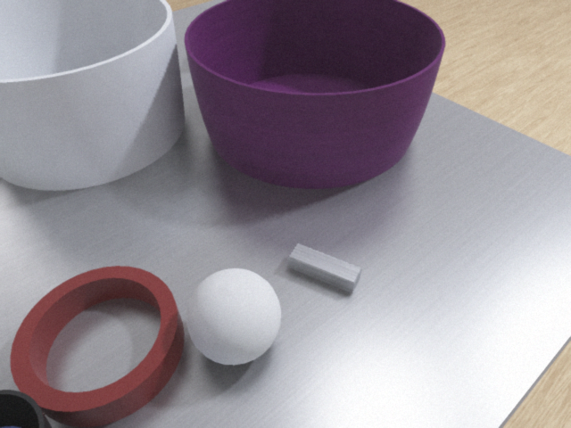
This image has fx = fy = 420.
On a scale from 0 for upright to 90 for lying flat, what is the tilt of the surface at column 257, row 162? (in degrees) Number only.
8
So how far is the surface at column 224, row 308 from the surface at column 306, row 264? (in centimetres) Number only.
8.9
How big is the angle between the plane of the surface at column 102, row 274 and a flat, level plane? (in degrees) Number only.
1
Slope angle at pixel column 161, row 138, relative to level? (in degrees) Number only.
85
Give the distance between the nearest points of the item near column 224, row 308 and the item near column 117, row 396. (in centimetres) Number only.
0.7
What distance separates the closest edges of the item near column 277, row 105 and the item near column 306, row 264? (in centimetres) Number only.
7.2
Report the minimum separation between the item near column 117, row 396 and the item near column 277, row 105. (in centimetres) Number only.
13.4
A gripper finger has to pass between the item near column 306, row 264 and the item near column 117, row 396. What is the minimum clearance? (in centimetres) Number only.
8.4
